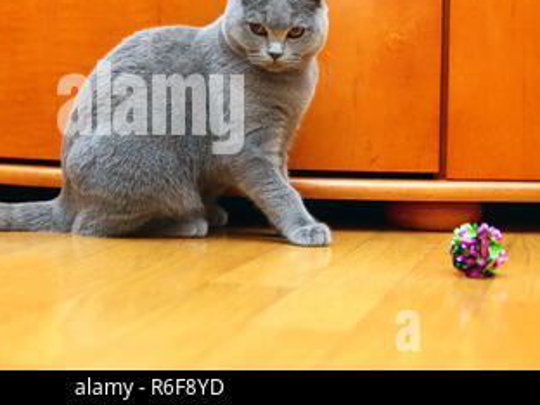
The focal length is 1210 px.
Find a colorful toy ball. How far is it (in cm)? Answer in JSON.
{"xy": [478, 250], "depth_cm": 108.6}
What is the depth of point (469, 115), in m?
1.305
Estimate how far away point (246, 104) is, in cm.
125.7
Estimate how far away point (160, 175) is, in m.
1.235
